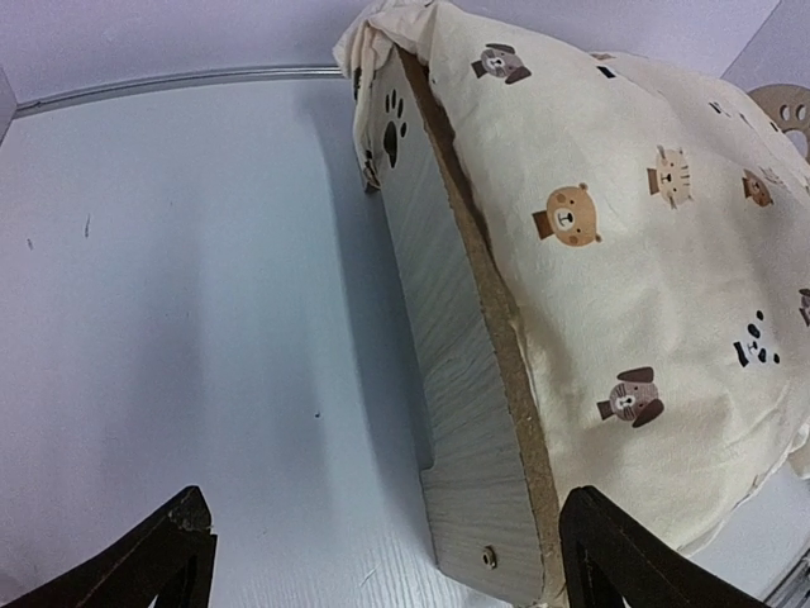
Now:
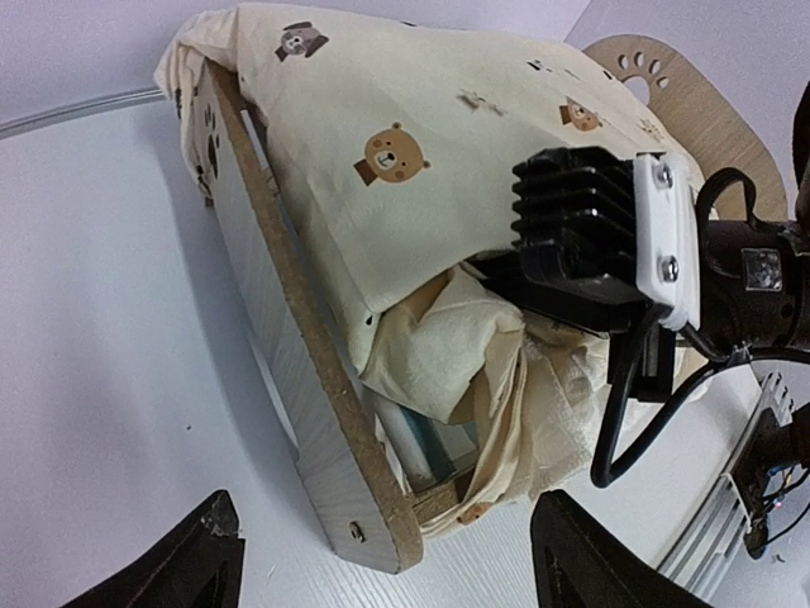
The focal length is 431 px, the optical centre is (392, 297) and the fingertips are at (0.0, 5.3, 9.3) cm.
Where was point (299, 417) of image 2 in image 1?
[452, 429]
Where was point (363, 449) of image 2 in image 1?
[538, 479]
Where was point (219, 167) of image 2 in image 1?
[399, 157]
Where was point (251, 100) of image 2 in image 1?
[440, 104]
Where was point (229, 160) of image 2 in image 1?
[420, 151]
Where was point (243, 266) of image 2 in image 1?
[416, 260]
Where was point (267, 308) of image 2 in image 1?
[445, 312]
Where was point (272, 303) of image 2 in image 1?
[456, 308]
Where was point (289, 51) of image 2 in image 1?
[488, 69]
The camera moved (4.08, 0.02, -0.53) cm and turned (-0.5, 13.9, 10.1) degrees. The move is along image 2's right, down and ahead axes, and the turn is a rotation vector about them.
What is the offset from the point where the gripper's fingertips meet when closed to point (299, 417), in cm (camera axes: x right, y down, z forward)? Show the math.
Same point in image 1: (452, 429)
Lens distortion: too large to triangulate
Estimated depth ~ 22.9 cm
Right of the camera ~ -5.2 cm
Down from the camera ~ 6.7 cm
From the fingertips = (right, down, depth) - fingertips = (-5.2, 6.7, 22.9) - (0.0, 5.3, 9.3) = (-5.2, 1.4, 13.6) cm
Between the fingers? no
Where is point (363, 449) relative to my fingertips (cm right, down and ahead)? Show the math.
Same point in image 1: (538, 479)
Lens distortion: too large to triangulate
Estimated depth ~ 16.4 cm
Right of the camera ~ -1.1 cm
Down from the camera ~ 6.0 cm
From the fingertips = (right, down, depth) - fingertips = (-1.1, 6.0, 16.4) - (0.0, 5.3, 9.3) = (-1.1, 0.7, 7.1) cm
Between the fingers? no
